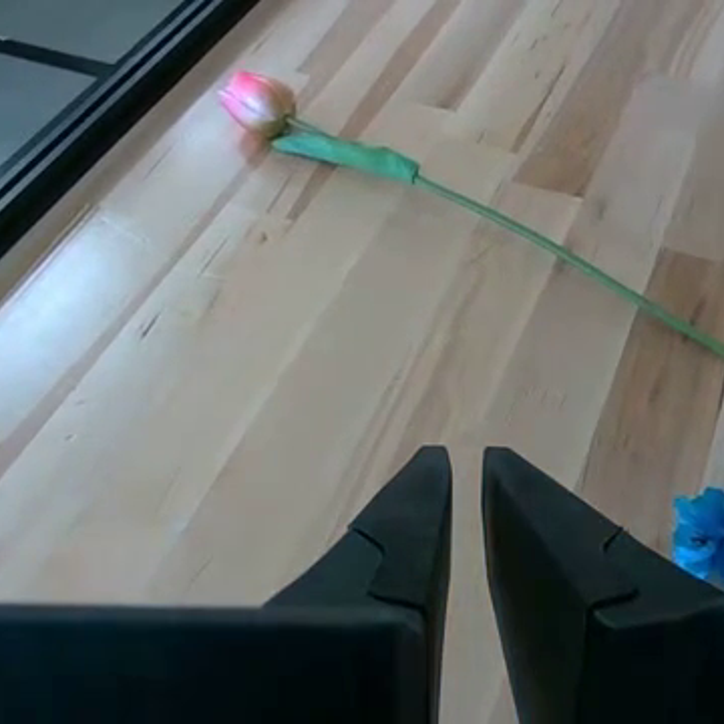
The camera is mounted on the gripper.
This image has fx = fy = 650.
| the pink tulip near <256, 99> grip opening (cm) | 3.9 |
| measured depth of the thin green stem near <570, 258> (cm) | 31.4 |
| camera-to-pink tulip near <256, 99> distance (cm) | 36.6 |
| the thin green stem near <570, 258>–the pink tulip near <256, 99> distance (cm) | 19.8 |
